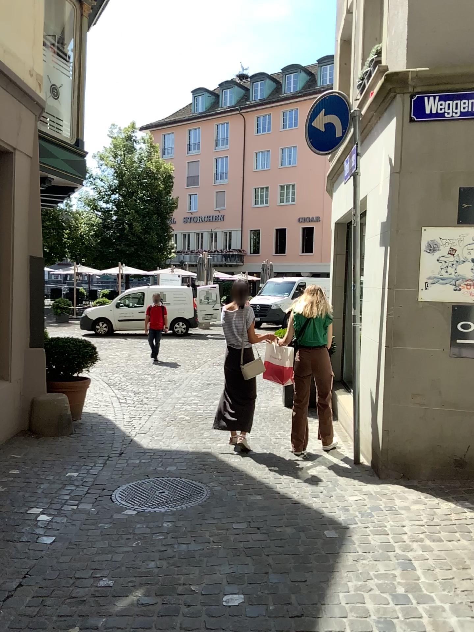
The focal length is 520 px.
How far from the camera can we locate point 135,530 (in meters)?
3.22

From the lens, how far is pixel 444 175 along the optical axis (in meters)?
4.00

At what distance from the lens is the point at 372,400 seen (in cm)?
435

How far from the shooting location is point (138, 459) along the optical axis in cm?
473

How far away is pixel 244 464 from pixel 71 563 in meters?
2.04

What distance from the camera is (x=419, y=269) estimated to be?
4105 mm

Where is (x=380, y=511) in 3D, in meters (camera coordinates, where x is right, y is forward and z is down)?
(0.94, 3.45, 1.30)

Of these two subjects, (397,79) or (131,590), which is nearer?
(131,590)

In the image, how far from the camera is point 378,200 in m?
4.25

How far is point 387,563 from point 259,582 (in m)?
0.70

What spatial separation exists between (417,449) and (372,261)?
154 cm

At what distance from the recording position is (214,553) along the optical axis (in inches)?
115

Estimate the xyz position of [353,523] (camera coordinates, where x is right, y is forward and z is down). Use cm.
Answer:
(71, 326, 130)

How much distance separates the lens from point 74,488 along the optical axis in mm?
3912

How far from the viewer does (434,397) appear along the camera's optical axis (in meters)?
4.11

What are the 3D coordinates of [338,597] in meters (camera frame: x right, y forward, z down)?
(0.47, 2.45, 1.32)

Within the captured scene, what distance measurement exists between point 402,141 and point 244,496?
9.65ft

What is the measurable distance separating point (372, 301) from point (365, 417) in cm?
101

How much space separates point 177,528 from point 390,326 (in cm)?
221
